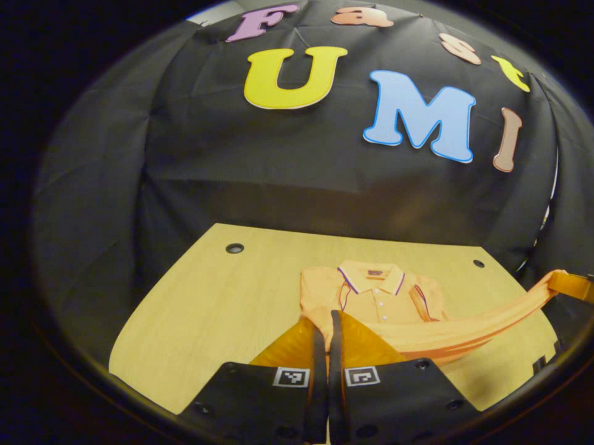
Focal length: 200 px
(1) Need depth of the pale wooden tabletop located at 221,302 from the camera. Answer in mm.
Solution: about 403 millimeters
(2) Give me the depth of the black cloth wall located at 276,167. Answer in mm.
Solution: about 617 millimeters
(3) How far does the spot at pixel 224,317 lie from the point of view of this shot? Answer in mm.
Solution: about 363 millimeters
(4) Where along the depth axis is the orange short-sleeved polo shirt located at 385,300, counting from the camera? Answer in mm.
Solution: about 407 millimeters
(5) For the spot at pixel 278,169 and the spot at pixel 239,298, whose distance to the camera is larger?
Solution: the spot at pixel 278,169
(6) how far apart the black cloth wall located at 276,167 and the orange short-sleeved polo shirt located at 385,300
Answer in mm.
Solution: about 543 millimeters
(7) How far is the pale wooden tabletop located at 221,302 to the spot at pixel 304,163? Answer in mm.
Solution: about 505 millimeters
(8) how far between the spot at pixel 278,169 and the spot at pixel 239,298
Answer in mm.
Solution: about 448 millimeters
